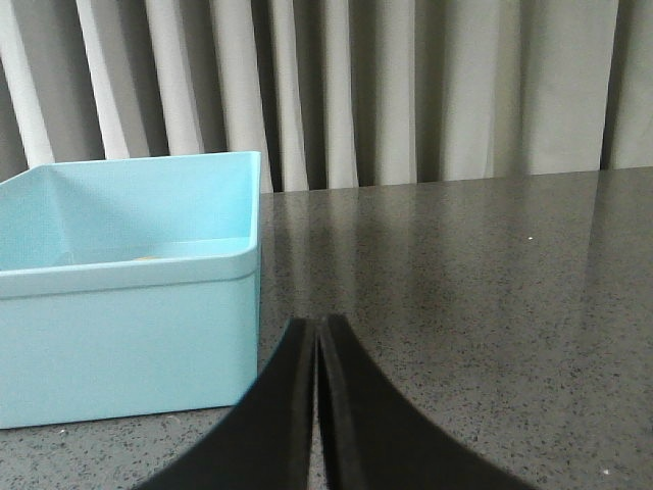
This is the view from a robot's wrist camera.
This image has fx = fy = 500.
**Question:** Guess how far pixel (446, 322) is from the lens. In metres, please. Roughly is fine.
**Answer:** About 0.39 metres.

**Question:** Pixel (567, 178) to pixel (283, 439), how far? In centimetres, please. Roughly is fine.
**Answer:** They're about 79 centimetres apart.

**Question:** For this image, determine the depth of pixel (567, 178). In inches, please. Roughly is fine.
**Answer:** 30 inches.

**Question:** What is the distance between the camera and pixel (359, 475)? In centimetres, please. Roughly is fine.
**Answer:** That's 6 centimetres.

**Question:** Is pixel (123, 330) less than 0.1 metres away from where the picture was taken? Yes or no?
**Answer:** no

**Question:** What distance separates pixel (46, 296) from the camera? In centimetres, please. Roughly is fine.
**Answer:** Approximately 26 centimetres.

